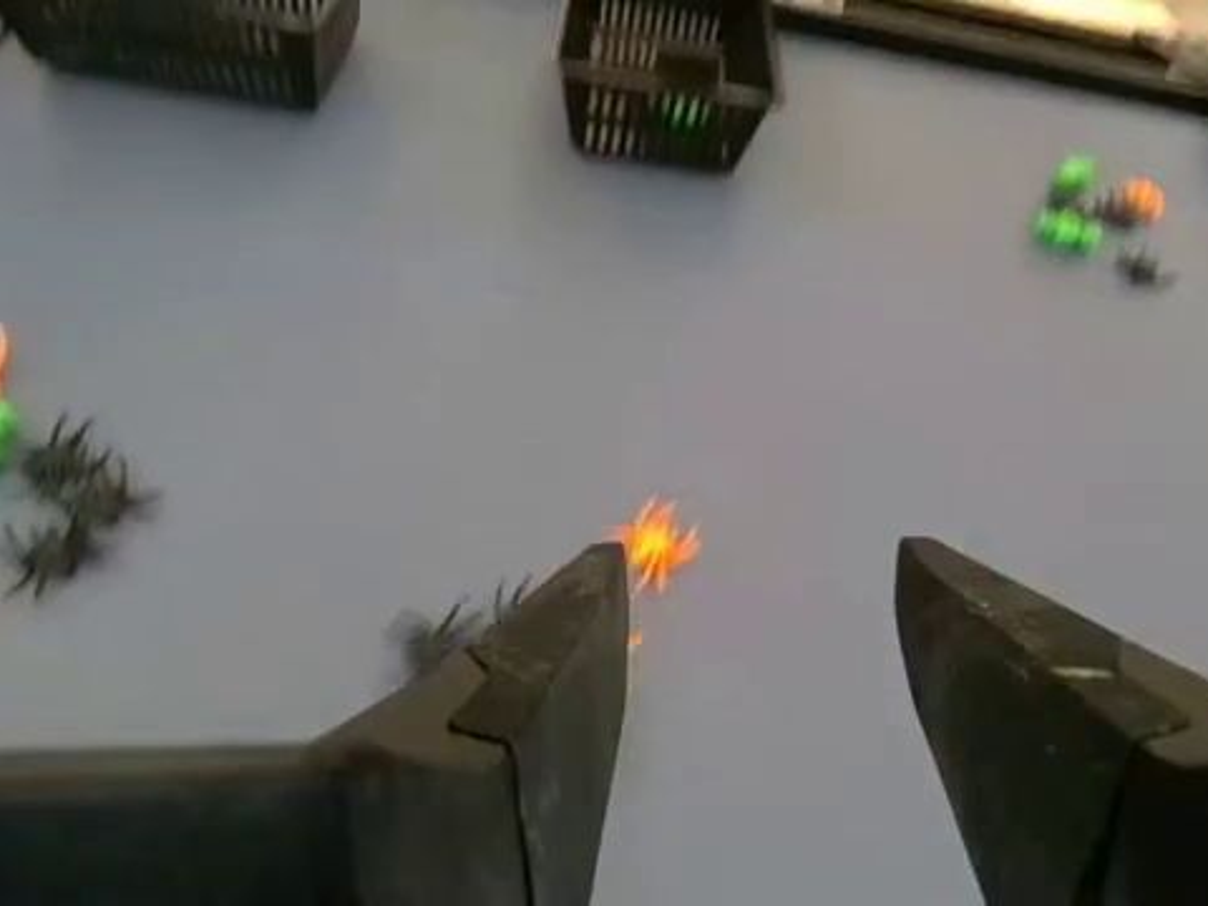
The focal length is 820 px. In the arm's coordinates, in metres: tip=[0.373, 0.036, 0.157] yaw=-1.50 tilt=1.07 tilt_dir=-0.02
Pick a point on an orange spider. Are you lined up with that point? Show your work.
Orange spider: pixel (660, 544)
Going straight down, the gripper lands at: (623, 878)
Offset right in the image ~ 0.008 m
Offset up in the image ~ 0.108 m
Image right, in the arm's axes = (cos(yaw), sin(yaw)) = (cos(-1.50), sin(-1.50)) = (0.071, -0.997)
Image up, in the arm's axes = (-sin(yaw), cos(yaw)) = (0.997, 0.071)
Move = offset right * image right + offset up * image up = 0.008 * (0.071, -0.997) + 0.108 * (0.997, 0.071) = (0.108, 0.000) m
New position = tip + move = (0.373, 0.036) + (0.108, 0.000) = (0.481, 0.036) m
Length of the move = sqrt(0.108**2 + 0.000**2) = 0.108 m
Lined up (within 0.02 m)? 0.108 >= 0.02, so no
